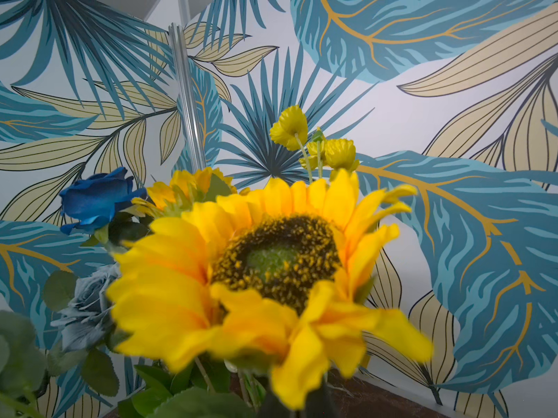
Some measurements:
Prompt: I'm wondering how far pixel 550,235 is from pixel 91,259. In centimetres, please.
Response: 92.3 cm

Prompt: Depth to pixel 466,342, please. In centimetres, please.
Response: 41.4 cm

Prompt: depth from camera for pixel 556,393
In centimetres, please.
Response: 34.3 cm

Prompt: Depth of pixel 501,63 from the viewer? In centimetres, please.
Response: 33.1 cm

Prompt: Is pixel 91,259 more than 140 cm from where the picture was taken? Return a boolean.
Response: False

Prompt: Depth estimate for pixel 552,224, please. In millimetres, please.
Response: 320 mm

